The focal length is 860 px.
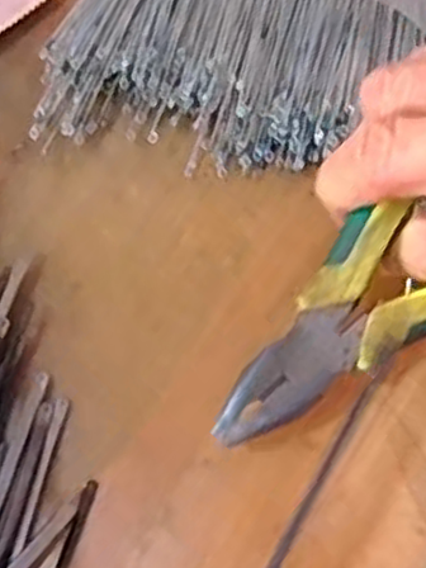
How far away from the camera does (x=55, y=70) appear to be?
12.77 inches

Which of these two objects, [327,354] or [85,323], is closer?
[327,354]

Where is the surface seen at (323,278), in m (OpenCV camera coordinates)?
(0.033, -0.002, 0.257)

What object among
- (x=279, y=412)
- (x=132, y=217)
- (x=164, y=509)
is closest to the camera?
(x=279, y=412)

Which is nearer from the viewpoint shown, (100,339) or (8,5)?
(100,339)

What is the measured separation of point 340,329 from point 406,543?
0.076 meters

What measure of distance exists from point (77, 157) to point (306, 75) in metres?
0.092

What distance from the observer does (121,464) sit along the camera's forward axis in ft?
0.934

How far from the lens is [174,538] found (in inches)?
10.89

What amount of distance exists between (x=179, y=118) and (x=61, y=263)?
0.071 metres

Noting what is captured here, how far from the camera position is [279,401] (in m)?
0.255

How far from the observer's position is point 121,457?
286 millimetres

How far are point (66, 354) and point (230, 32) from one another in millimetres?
137

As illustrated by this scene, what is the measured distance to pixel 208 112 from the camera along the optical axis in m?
0.325

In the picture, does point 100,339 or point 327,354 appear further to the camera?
point 100,339

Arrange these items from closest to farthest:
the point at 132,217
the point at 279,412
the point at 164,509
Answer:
the point at 279,412 < the point at 164,509 < the point at 132,217

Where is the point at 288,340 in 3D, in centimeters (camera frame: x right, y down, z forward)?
(2.3, 1.7, 25.7)

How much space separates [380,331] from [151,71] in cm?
13.6

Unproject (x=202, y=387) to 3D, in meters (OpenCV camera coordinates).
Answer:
(-0.004, 0.036, 0.295)

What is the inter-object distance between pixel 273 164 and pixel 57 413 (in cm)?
12.3

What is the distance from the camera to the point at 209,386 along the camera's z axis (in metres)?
0.294

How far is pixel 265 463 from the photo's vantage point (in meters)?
0.288

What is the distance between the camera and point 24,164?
0.329 meters
